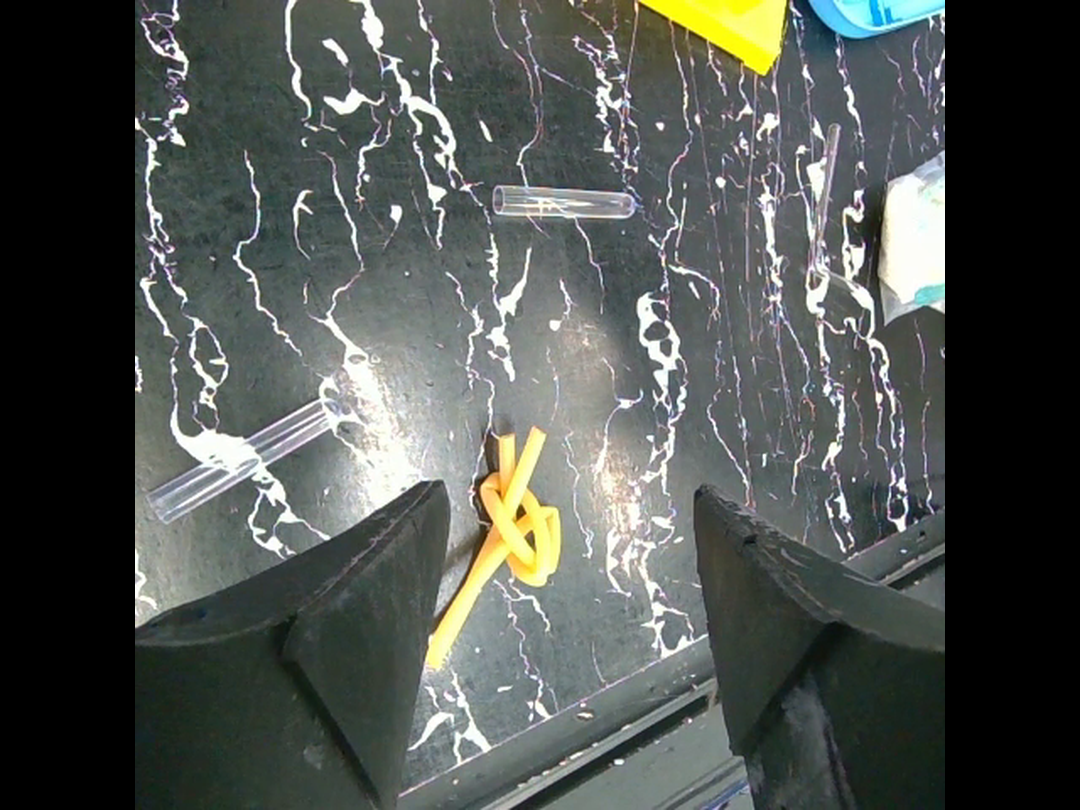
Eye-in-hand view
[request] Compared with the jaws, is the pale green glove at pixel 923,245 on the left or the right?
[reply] Going by the photo, right.
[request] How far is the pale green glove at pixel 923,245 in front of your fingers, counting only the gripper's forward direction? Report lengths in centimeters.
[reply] The pale green glove at pixel 923,245 is 27.7 centimetres ahead.
